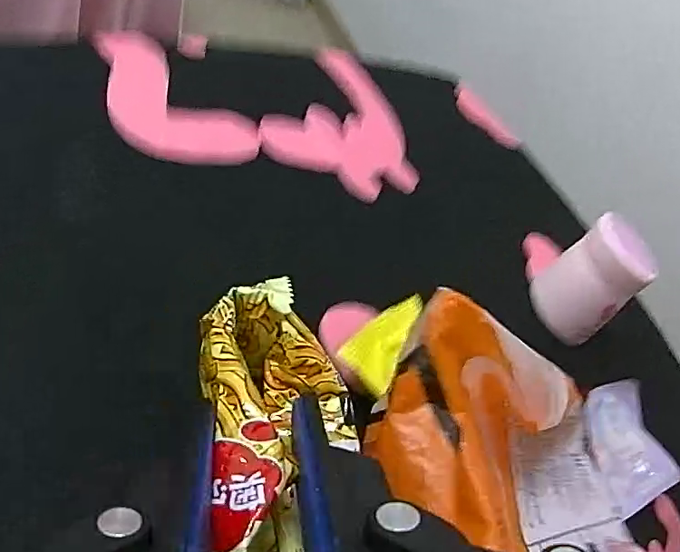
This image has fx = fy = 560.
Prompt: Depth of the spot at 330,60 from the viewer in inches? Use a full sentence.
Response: The camera sees the spot at 330,60 at a depth of 15.3 inches.

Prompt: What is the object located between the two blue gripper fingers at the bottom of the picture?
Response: A patterned snack wrapper

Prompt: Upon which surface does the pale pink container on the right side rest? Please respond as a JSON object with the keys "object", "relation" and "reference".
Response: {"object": "pale pink container", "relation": "on", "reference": "black surface"}

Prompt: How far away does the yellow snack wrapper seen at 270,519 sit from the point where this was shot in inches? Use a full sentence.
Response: The range from the camera to the yellow snack wrapper seen at 270,519 is 4.0 inches.

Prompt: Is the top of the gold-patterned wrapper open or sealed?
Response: Open

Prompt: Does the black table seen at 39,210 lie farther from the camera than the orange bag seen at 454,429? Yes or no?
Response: yes

